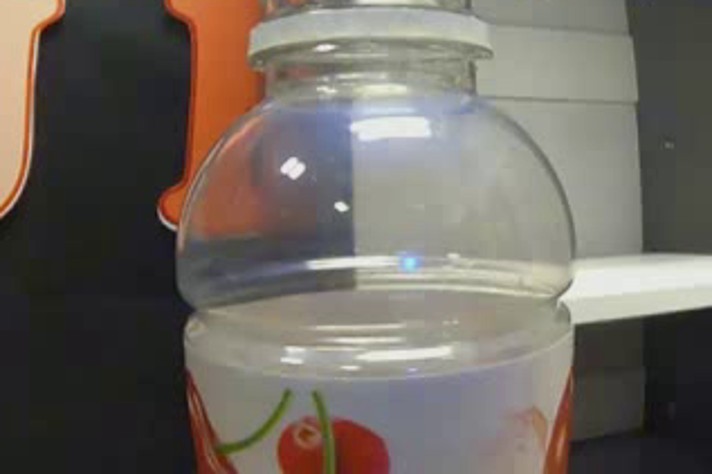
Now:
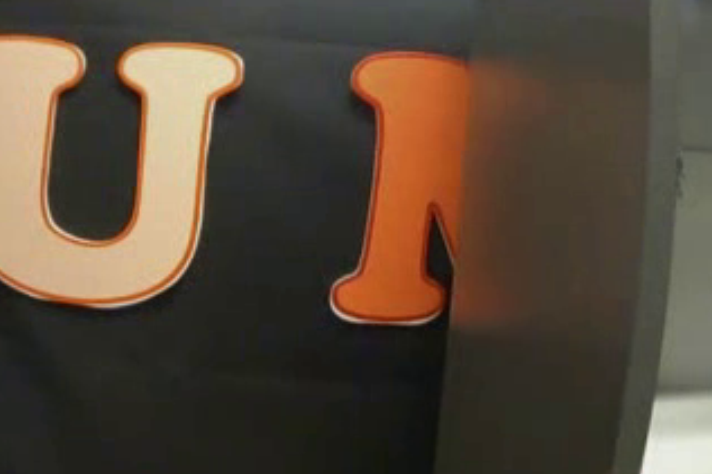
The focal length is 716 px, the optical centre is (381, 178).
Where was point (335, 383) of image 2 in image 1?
[162, 295]
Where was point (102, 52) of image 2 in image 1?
out of view
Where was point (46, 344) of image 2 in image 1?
out of view
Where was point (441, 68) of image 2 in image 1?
out of view
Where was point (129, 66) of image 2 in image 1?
out of view
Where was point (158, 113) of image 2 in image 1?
out of view
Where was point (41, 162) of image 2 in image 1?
out of view
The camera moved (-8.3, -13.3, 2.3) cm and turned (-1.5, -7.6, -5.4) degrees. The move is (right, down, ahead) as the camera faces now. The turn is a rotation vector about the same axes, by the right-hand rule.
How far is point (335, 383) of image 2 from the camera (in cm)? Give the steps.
Match in image 1: (162, 295)
Lens distortion: too large to triangulate
Depth by eye: about 69.4 cm
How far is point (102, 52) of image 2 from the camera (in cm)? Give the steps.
Match in image 1: out of view, so can't triangulate
Depth by eye: about 69.7 cm
